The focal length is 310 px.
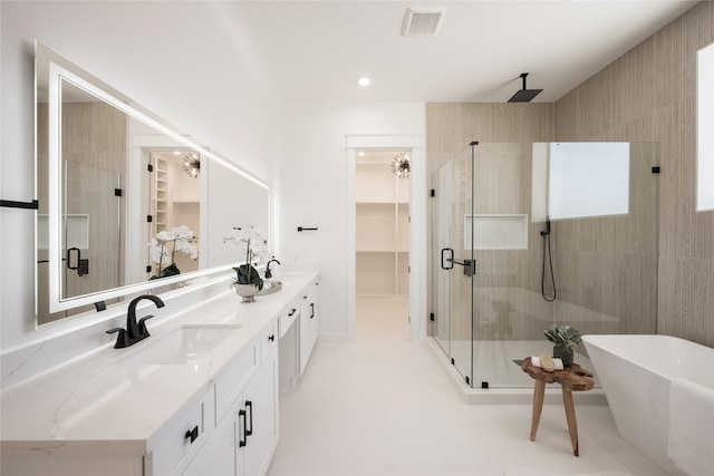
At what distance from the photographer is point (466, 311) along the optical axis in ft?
8.77

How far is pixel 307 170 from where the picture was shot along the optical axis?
3719 mm

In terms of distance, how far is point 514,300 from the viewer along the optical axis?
2689mm

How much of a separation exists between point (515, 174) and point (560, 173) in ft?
1.28

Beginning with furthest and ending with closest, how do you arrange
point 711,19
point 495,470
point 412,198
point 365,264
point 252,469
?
1. point 365,264
2. point 412,198
3. point 711,19
4. point 495,470
5. point 252,469

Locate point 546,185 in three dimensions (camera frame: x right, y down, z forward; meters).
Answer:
(1.68, -0.47, 2.73)

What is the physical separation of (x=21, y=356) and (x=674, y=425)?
2603 mm

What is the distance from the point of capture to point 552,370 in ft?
6.32

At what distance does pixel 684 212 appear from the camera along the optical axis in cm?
221

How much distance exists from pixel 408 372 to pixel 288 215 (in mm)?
2188

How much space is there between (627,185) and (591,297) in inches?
38.8

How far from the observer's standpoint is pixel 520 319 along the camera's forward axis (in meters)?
2.70

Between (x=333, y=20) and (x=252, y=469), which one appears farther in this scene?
(x=333, y=20)

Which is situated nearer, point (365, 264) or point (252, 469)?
point (252, 469)

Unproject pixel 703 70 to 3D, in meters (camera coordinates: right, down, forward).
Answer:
(2.36, -1.14, 2.09)

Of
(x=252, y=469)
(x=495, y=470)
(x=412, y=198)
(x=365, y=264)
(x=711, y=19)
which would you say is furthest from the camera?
(x=365, y=264)

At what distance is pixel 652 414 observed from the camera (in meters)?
1.66

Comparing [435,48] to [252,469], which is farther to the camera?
[435,48]

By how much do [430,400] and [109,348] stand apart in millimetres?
2120

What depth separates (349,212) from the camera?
3.70 meters

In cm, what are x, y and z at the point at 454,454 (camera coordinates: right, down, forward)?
(58, 128, 181)

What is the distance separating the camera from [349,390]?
253 centimetres

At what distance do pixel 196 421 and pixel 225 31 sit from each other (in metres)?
2.59
